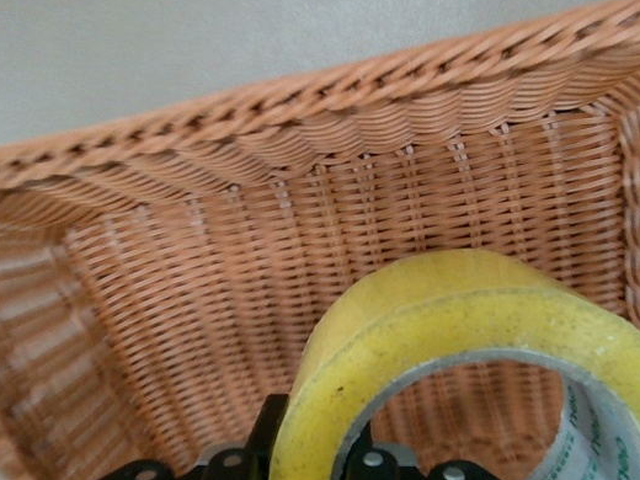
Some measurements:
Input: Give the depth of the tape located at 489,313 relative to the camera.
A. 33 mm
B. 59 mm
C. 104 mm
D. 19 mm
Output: C.
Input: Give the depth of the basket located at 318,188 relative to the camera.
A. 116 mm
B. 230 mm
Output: B.
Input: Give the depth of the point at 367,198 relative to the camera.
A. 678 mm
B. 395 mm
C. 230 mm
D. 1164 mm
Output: C.
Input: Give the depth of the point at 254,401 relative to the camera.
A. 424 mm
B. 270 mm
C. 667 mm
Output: B.
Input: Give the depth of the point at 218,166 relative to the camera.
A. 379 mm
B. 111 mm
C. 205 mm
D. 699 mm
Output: C.
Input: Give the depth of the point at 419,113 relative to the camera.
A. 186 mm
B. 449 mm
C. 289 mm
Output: A.
